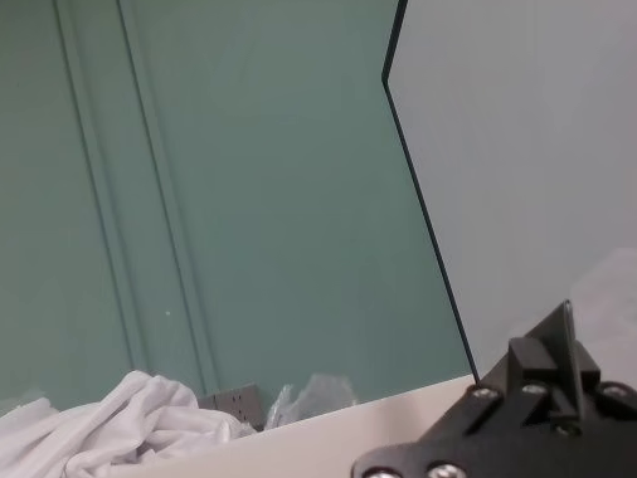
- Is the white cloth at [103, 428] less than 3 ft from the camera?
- no
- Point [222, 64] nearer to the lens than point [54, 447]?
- no
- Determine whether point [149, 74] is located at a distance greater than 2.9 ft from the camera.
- yes
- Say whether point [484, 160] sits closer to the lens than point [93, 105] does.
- yes
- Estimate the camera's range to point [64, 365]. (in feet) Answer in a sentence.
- Measured from the camera, point [64, 365] is 5 ft away.
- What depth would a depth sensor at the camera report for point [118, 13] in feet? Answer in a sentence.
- From the lens, point [118, 13] is about 6 ft away.
